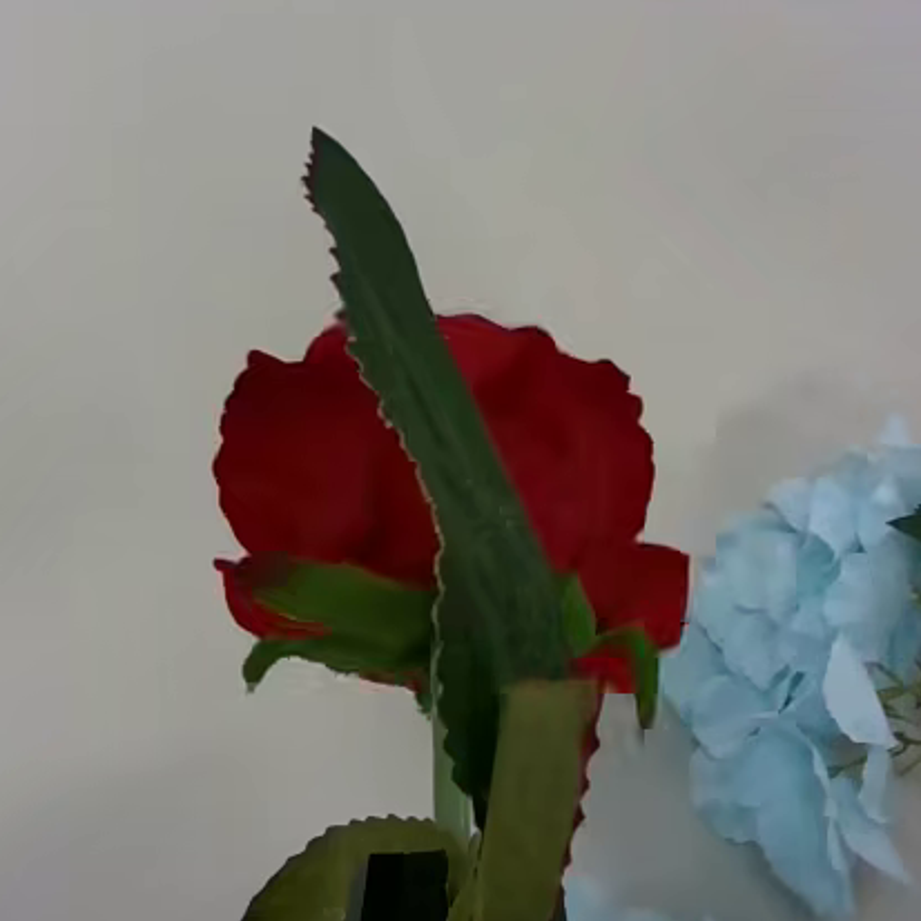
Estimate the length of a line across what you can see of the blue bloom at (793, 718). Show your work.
Real size ≈ 15.2 cm
Edge pixels: (769, 863), (835, 465)
Apparent size = √((835 - 769)² + (863 - 465)²) = 403 px
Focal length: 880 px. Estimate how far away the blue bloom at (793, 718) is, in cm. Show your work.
Depth = focal length · real size / apparent size = 880 · 15.2 / 403 = 33.2 cm
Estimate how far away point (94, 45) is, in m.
0.328
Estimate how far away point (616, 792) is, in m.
0.294
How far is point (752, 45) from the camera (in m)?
0.415
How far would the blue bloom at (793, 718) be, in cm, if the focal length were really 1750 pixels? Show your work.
Depth = focal length · real size / apparent size = 1750 · 15.2 / 403 = 66.0 cm
